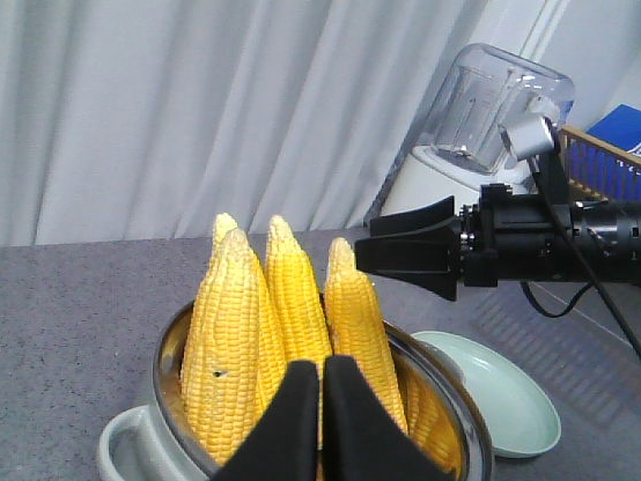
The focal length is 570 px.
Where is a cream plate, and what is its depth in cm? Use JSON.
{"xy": [523, 422], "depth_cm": 68.6}
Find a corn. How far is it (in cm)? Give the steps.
Location: (351, 301)
Edge pixels: (333, 344), (384, 332)
Size in the image = sqrt((384 - 333)^2 + (344 - 332)^2) = 52 px
Physical size ≈ 4.0 cm
Distance from the camera = focal length * physical size / size in the image = 570 * 4.0 / 52 = 43.8 cm
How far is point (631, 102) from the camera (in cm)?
142.0
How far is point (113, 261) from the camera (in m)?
0.699
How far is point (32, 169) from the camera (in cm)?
61.5
